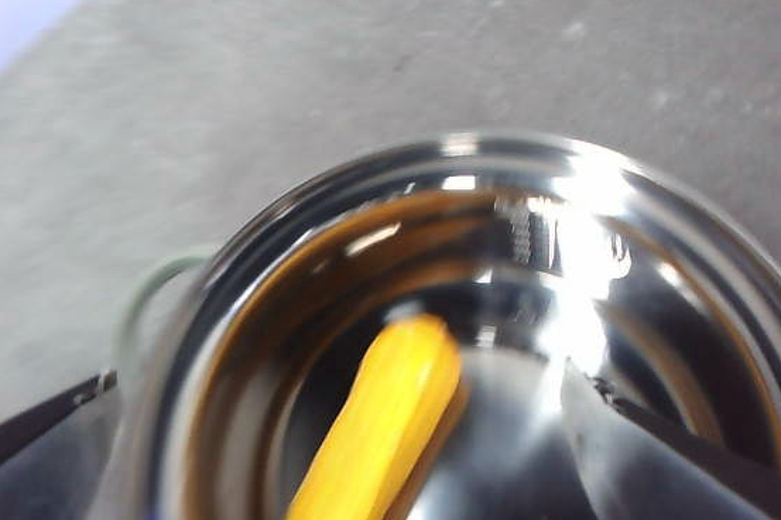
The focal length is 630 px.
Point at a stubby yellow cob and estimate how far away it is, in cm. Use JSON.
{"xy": [407, 380], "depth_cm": 26.8}
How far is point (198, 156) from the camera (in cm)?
47.8
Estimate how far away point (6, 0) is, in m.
0.606
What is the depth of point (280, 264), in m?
0.264
